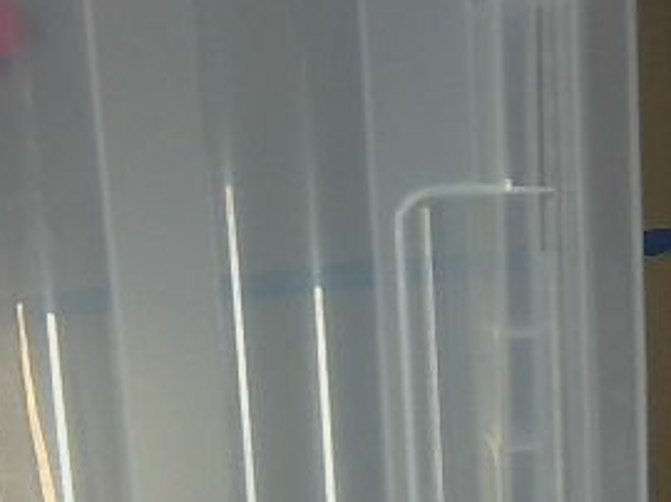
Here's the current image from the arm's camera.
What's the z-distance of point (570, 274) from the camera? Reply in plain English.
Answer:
From the lens, point (570, 274) is about 10.2in away.
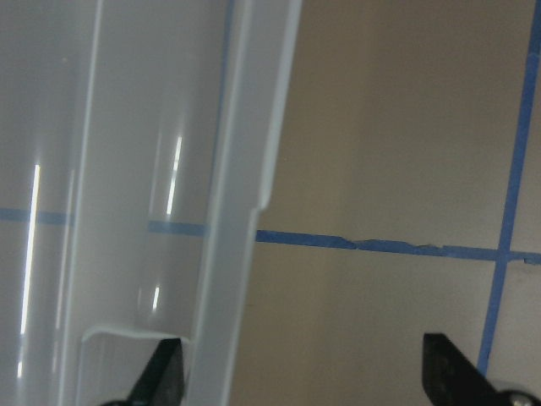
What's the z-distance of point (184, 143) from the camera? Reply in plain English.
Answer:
From the lens, point (184, 143) is about 12.2in away.
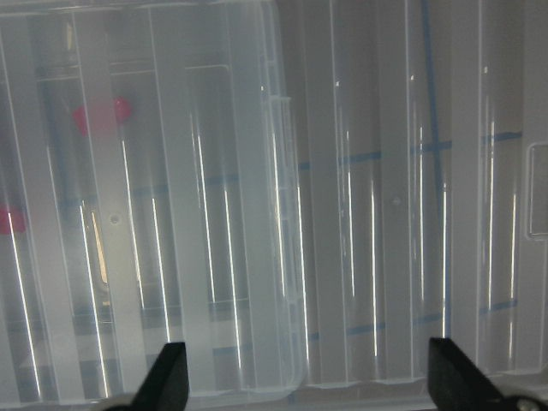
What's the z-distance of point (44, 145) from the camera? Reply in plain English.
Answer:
From the lens, point (44, 145) is about 13.0in away.
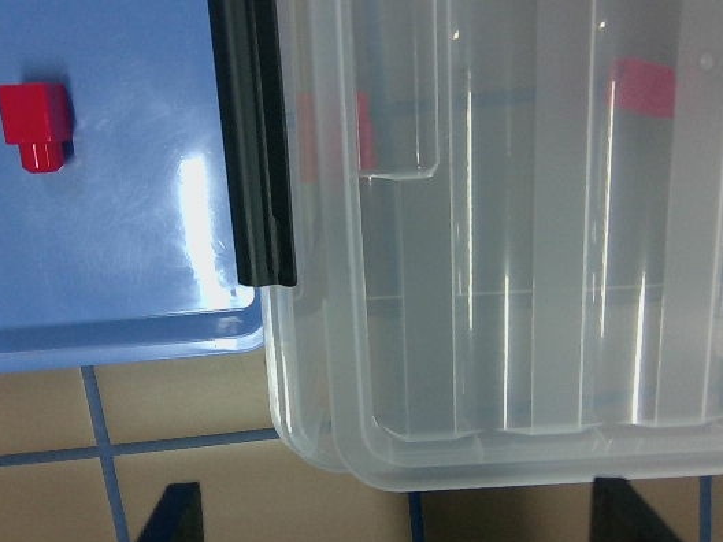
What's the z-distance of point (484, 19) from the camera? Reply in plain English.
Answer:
From the lens, point (484, 19) is about 16.8in away.
